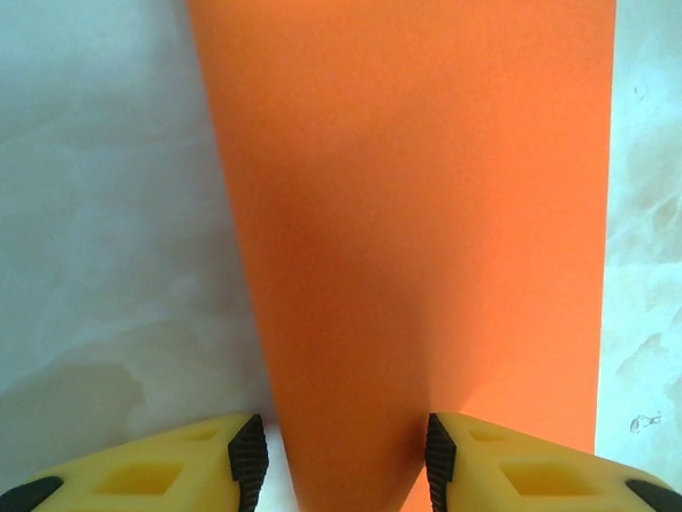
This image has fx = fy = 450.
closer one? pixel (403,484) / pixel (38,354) Pixel (38,354)
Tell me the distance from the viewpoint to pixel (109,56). About 6.8 cm
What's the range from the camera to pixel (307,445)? About 9.3 cm
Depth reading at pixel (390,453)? About 10.0 cm
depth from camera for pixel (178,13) About 7.0 cm
